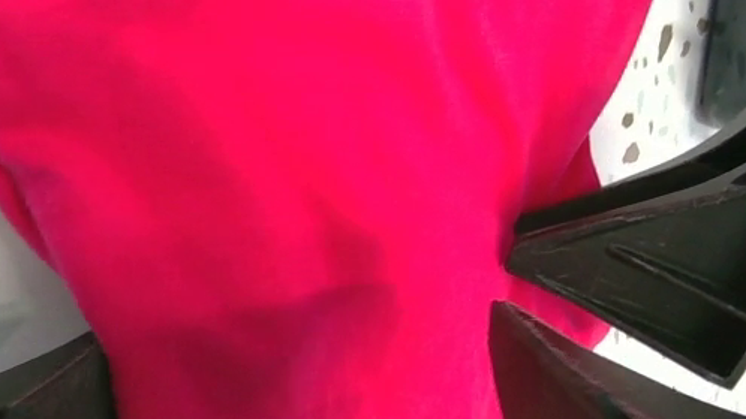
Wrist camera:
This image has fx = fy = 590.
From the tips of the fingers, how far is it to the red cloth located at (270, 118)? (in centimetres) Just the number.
5
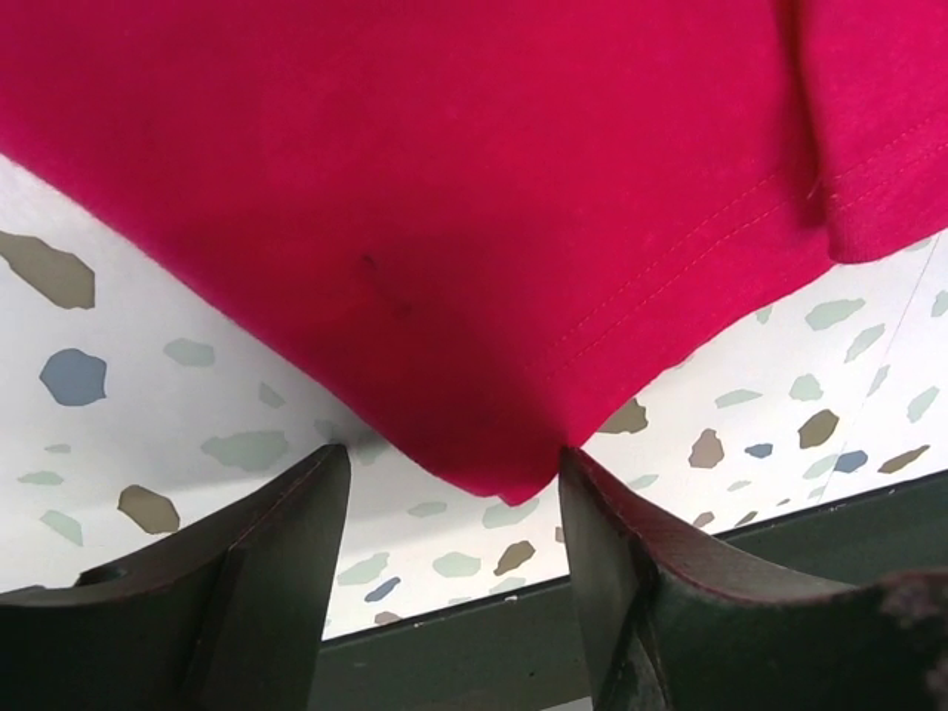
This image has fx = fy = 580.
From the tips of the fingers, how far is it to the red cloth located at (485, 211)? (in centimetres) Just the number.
7
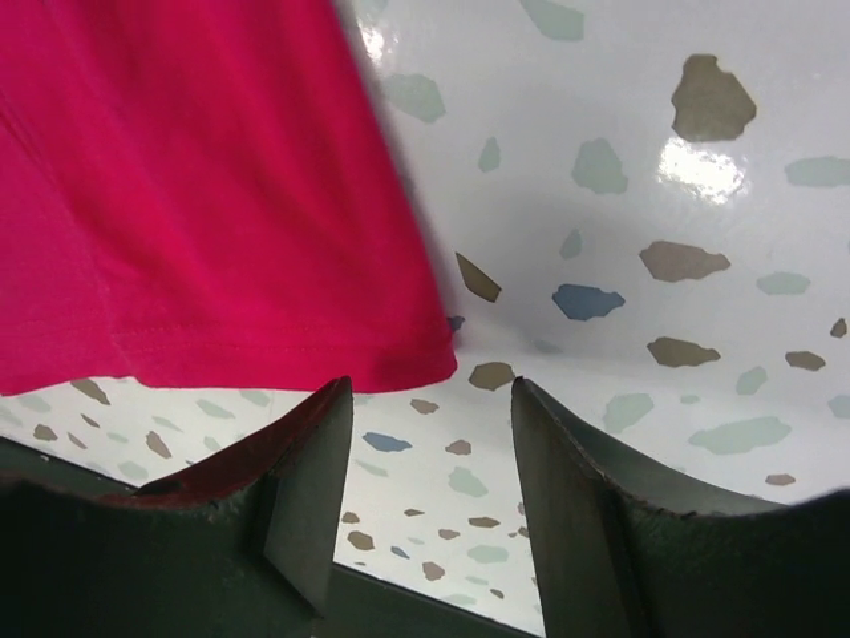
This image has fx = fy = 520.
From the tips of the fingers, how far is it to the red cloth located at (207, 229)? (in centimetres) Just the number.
8
